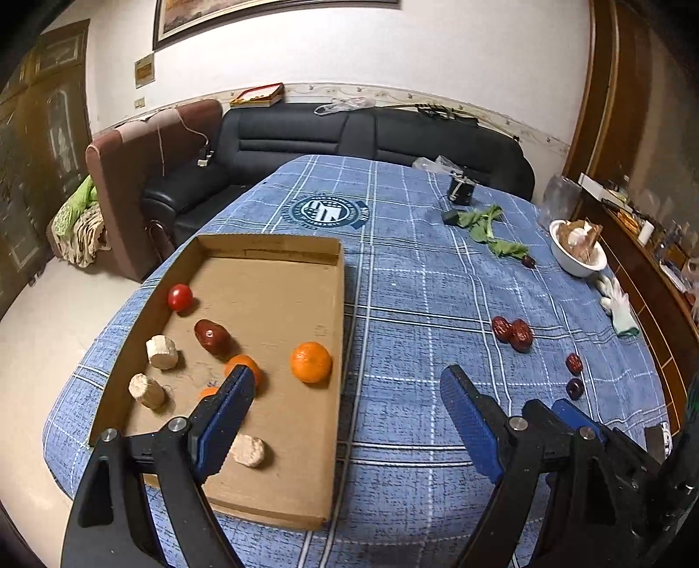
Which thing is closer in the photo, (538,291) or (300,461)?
(300,461)

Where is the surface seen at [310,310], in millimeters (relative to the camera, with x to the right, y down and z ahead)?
(-41, 18, 292)

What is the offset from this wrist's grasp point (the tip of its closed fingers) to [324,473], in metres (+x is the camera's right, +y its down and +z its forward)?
(-0.017, 0.099, 0.037)

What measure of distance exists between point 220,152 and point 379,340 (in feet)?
5.340

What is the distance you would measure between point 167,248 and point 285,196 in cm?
117.6

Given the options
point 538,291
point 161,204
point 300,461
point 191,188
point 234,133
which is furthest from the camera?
point 234,133

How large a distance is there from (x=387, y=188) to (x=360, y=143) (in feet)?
2.808

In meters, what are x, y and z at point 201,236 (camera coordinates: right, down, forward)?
(-0.201, -0.079, 0.322)

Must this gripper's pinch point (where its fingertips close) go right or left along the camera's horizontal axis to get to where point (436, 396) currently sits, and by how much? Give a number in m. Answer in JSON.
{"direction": "right", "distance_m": 0.083}

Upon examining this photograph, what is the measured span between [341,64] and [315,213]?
1.383 meters

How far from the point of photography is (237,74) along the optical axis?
1244 mm

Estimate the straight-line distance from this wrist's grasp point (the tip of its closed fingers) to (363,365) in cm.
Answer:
12.7

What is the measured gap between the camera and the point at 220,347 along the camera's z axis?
0.730 ft

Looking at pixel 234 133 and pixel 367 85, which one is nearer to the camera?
pixel 367 85

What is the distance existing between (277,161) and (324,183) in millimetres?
950

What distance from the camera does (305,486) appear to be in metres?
0.163

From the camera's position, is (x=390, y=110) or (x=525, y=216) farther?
(x=390, y=110)

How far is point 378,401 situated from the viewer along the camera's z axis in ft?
0.735

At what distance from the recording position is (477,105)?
1127 millimetres

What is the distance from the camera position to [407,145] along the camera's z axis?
1188mm

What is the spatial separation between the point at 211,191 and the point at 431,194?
4.062ft

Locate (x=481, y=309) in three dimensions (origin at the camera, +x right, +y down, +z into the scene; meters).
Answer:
(0.171, 0.020, 0.317)

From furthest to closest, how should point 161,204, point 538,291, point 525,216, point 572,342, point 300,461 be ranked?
point 161,204
point 525,216
point 538,291
point 572,342
point 300,461

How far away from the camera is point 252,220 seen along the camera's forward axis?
42.0 cm

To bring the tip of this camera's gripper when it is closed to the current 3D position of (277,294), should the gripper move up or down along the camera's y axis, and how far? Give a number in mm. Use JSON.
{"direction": "up", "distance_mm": 34}

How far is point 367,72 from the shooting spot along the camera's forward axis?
115.6cm

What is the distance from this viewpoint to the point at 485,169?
1.165 meters
